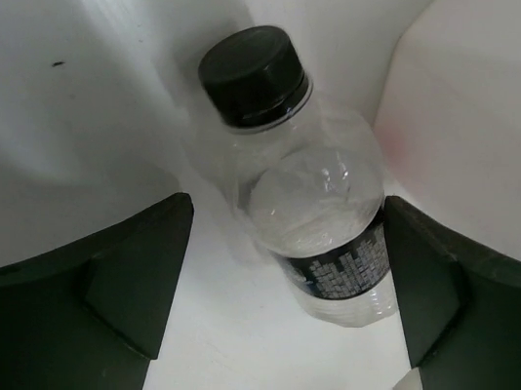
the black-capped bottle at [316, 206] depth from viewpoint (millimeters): 131
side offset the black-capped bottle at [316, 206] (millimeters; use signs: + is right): 11
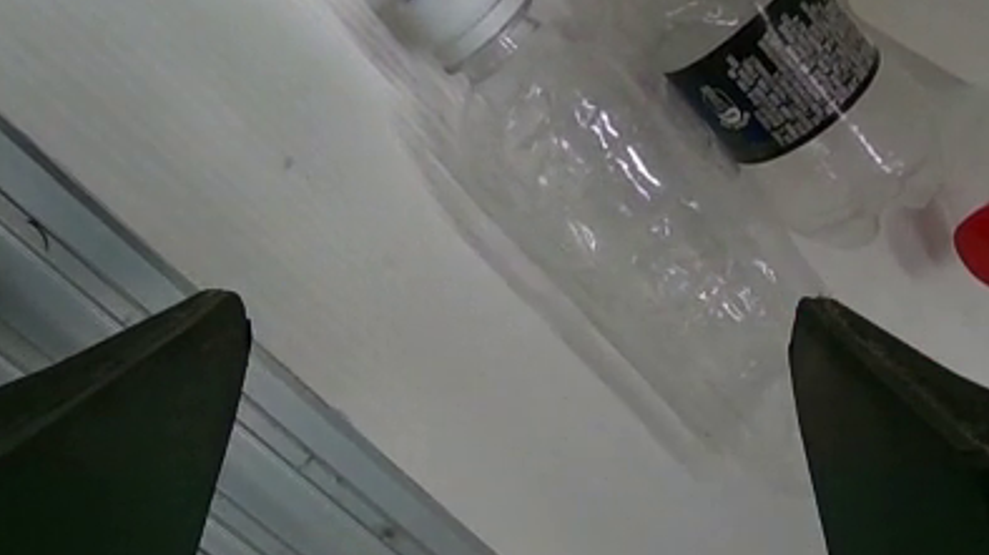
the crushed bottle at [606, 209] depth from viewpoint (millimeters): 339
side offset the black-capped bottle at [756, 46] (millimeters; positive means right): 65
